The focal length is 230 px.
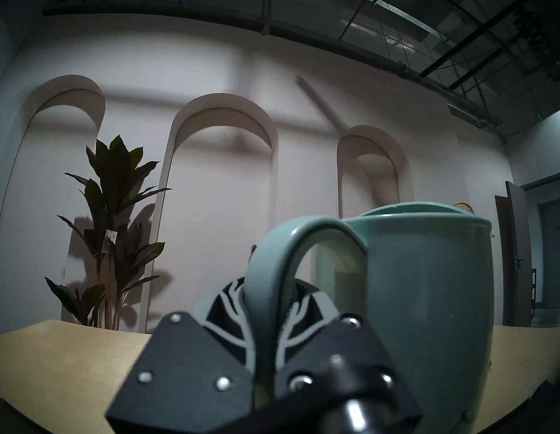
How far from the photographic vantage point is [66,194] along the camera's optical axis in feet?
4.412

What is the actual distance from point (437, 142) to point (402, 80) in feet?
2.646

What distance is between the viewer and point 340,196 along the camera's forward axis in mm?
2027

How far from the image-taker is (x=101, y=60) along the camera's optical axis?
1424 mm

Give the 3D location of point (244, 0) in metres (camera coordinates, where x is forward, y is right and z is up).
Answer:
(2.959, -0.518, 3.335)

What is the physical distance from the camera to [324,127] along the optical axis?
1895 millimetres

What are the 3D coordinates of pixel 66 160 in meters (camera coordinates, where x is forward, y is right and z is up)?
(1.383, -1.547, 0.402)

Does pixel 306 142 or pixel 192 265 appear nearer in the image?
pixel 192 265

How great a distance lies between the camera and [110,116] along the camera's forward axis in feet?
4.557

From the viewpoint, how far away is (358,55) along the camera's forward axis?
2247 millimetres

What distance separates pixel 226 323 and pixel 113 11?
2.843 meters

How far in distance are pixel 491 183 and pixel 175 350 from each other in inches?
163.13

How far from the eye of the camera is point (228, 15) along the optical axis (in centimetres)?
182.0

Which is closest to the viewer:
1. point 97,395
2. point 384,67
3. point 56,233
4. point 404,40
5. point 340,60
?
point 97,395

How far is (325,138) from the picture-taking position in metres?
1.871

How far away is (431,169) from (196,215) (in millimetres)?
2224

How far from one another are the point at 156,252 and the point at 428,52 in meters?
5.421

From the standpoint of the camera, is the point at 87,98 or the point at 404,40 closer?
the point at 87,98

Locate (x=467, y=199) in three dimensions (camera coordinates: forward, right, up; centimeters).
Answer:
(227.9, 203.3, 18.2)

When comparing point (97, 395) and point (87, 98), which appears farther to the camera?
point (87, 98)

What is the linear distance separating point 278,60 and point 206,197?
1.377m

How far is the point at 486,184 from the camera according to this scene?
2.787 meters

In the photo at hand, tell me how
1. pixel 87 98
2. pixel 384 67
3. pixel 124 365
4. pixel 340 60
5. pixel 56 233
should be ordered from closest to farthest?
pixel 124 365 < pixel 56 233 < pixel 87 98 < pixel 340 60 < pixel 384 67
